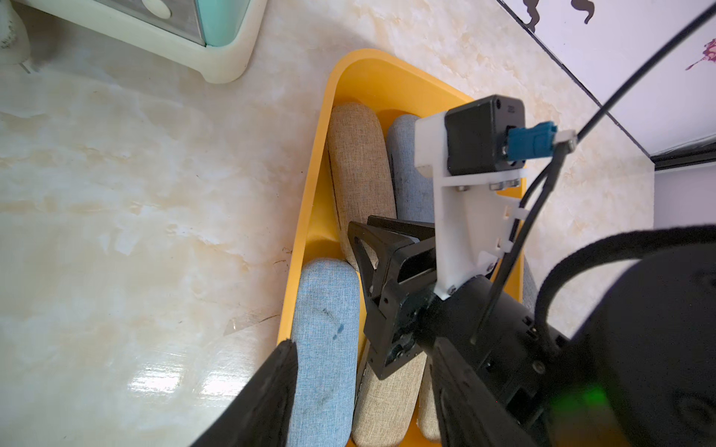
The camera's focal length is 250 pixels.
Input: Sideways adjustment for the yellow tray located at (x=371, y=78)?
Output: 1.1cm to the right
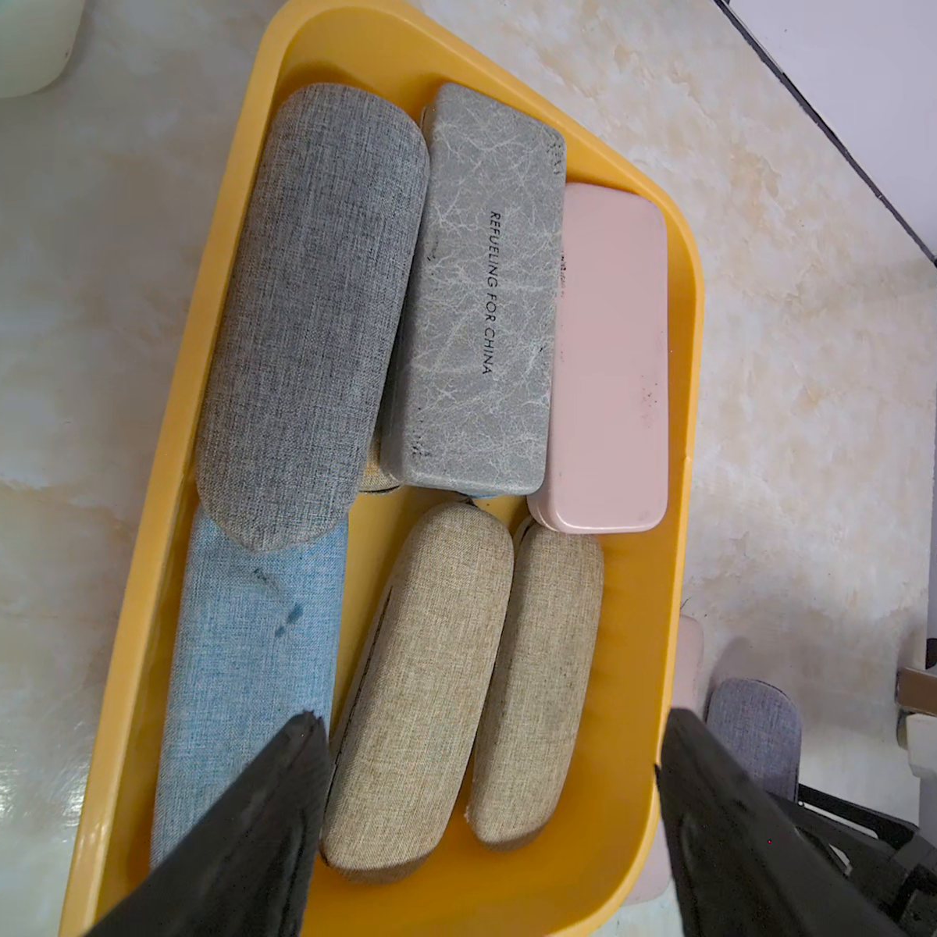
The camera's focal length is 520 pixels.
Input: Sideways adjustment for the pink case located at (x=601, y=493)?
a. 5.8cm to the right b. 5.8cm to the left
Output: a
